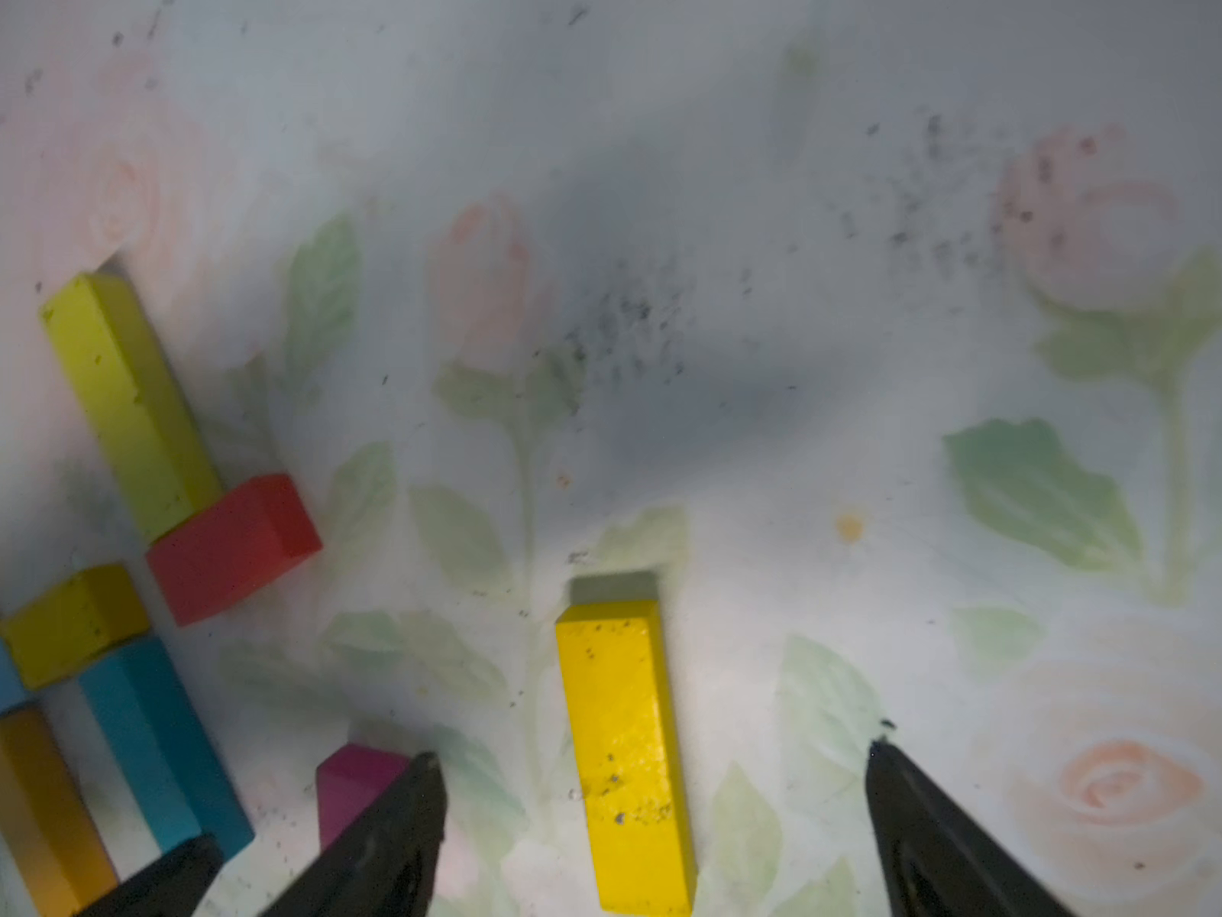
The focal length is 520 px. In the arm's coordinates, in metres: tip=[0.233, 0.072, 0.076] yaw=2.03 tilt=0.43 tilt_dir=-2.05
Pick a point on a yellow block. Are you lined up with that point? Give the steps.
Yellow block: at (612, 654)
Going straight down, the gripper lands at: (695, 619)
Error right in the image ≈ -0.022 m
Error up in the image ≈ -0.007 m
Image right, in the arm's axes = (cos(yaw), sin(yaw)) = (cos(2.03), sin(2.03)) = (-0.443, 0.896)
Image up, in the arm's axes = (-sin(yaw), cos(yaw)) = (-0.896, -0.443)
Move = error right * image right + error up * image up = -0.022 * (-0.443, 0.896) + (-0.007) * (-0.896, -0.443) = (0.016, -0.017) m
New position = tip + move = (0.233, 0.072) + (0.016, -0.017) = (0.249, 0.055) m
Length of the move = sqrt(0.016^2 + (-0.017)^2) = 0.023 m
Lined up (within 0.02 m)? 0.023 >= 0.02, so no
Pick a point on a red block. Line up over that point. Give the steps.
Red block: at (250, 536)
Going straight down, the gripper lands at: (695, 619)
Error right in the image ≈ -0.152 m
Error up in the image ≈ 0.017 m
Image right, in the arm's axes = (cos(yaw), sin(yaw)) = (cos(2.03), sin(2.03)) = (-0.443, 0.896)
Image up, in the arm's axes = (-sin(yaw), cos(yaw)) = (-0.896, -0.443)
Move = error right * image right + error up * image up = -0.152 * (-0.443, 0.896) + 0.017 * (-0.896, -0.443) = (0.052, -0.144) m
New position = tip + move = (0.233, 0.072) + (0.052, -0.144) = (0.285, -0.072) m
Length of the move = sqrt(0.052^2 + (-0.144)^2) = 0.153 m
Lined up before moving (within 0.02 m)? 0.153 >= 0.02, so no
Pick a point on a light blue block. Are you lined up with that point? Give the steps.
Light blue block: at (139, 701)
Going straight down, the gripper lands at: (695, 619)
Error right in the image ≈ -0.215 m
Error up in the image ≈ -0.049 m
Image right, in the arm's axes = (cos(yaw), sin(yaw)) = (cos(2.03), sin(2.03)) = (-0.443, 0.896)
Image up, in the arm's axes = (-sin(yaw), cos(yaw)) = (-0.896, -0.443)
Move = error right * image right + error up * image up = -0.215 * (-0.443, 0.896) + (-0.049) * (-0.896, -0.443) = (0.139, -0.171) m
New position = tip + move = (0.233, 0.072) + (0.139, -0.171) = (0.372, -0.099) m
Length of the move = sqrt(0.139^2 + (-0.171)^2) = 0.220 m
Lined up (within 0.02 m)? 0.220 >= 0.02, so no
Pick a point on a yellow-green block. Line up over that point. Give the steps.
Yellow-green block: at (88, 616)
Going straight down, the gripper lands at: (695, 619)
Error right in the image ≈ -0.238 m
Error up in the image ≈ -0.019 m
Image right, in the arm's axes = (cos(yaw), sin(yaw)) = (cos(2.03), sin(2.03)) = (-0.443, 0.896)
Image up, in the arm's axes = (-sin(yaw), cos(yaw)) = (-0.896, -0.443)
Move = error right * image right + error up * image up = -0.238 * (-0.443, 0.896) + (-0.019) * (-0.896, -0.443) = (0.122, -0.205) m
New position = tip + move = (0.233, 0.072) + (0.122, -0.205) = (0.355, -0.133) m
Length of the move = sqrt(0.122^2 + (-0.205)^2) = 0.239 m
Lined up before moving (within 0.02 m)? 0.239 >= 0.02, so no
